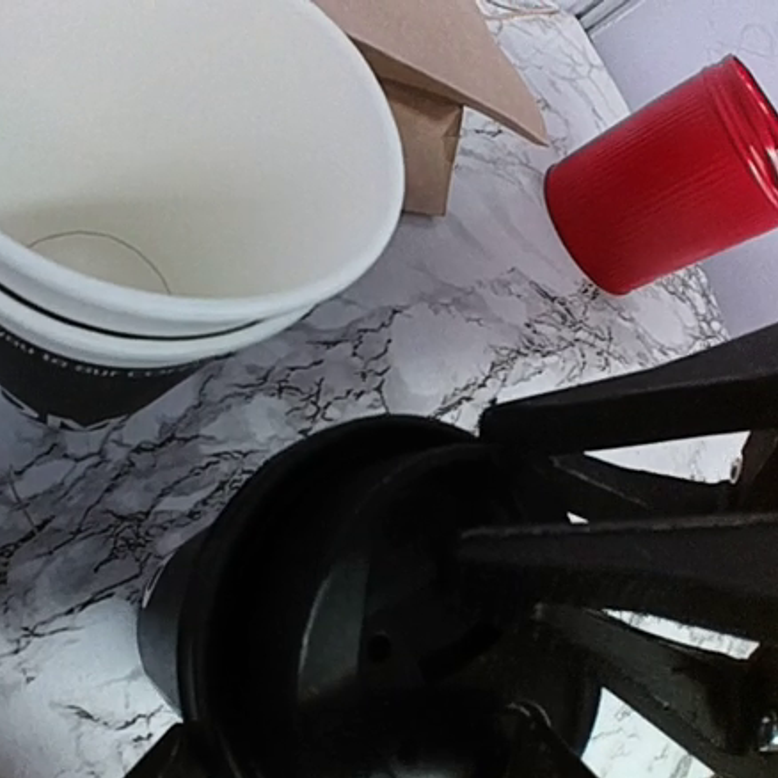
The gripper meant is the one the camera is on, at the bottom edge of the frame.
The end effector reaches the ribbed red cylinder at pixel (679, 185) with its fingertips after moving 186 mm to the right, 99 mm up and 260 mm forward.
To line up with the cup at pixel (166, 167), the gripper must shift left.
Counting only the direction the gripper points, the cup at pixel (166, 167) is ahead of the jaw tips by 100 mm.
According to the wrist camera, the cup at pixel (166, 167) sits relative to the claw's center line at 93 mm up.
